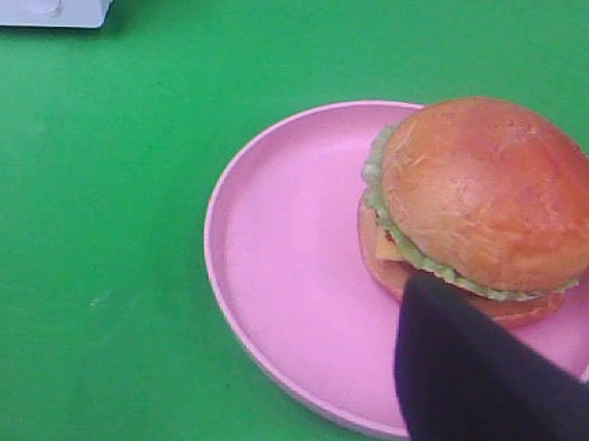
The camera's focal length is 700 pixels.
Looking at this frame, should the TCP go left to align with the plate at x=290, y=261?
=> nope
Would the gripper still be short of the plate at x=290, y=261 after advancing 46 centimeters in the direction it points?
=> nope
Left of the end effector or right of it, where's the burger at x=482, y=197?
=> right
